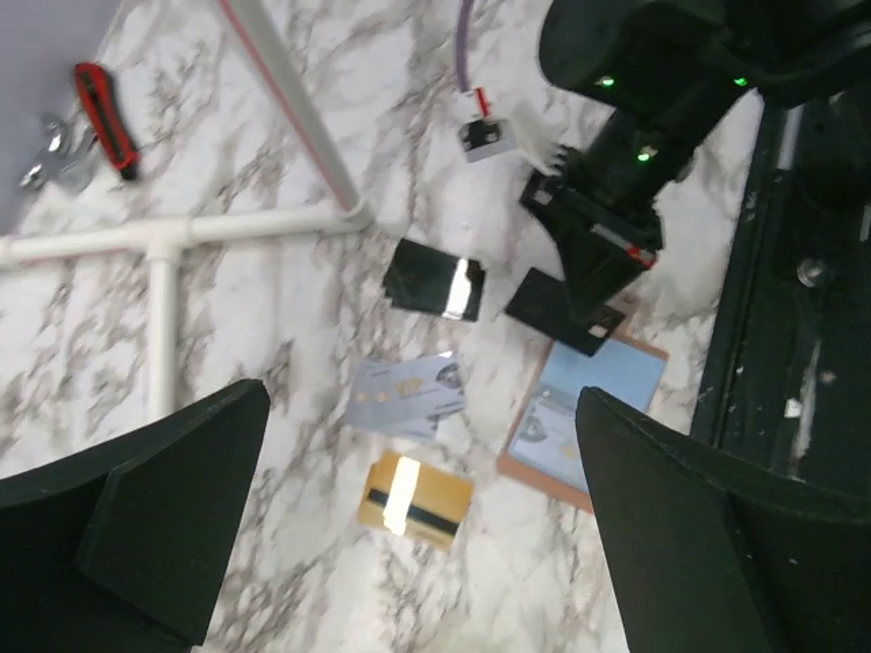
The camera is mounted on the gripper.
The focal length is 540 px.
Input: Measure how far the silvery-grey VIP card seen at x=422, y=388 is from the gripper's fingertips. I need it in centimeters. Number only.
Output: 34.7
